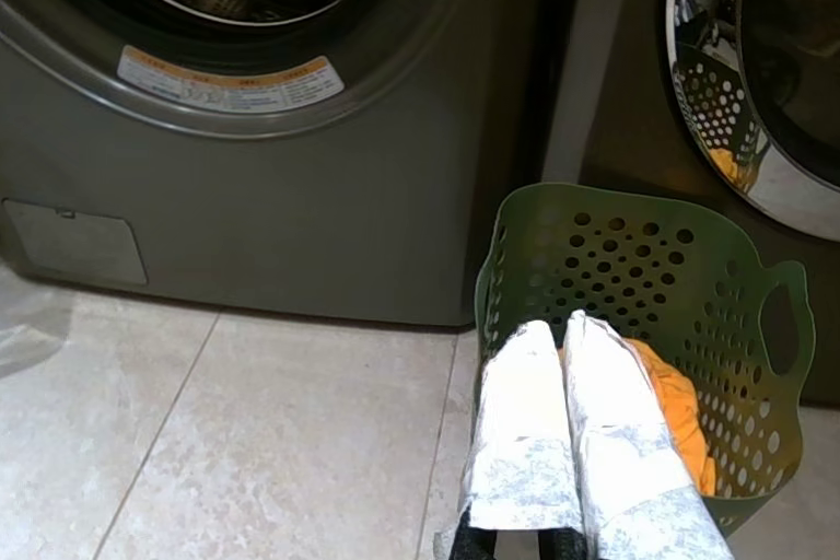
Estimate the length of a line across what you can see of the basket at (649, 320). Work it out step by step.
True size ~ 36.5 cm
Edge pixels: (497, 214), (799, 424)
Size in pixels = sqrt((799 - 497)**2 + (424 - 214)**2) = 368 px
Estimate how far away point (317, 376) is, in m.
0.956
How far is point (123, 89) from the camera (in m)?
0.778
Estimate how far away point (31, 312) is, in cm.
95.8
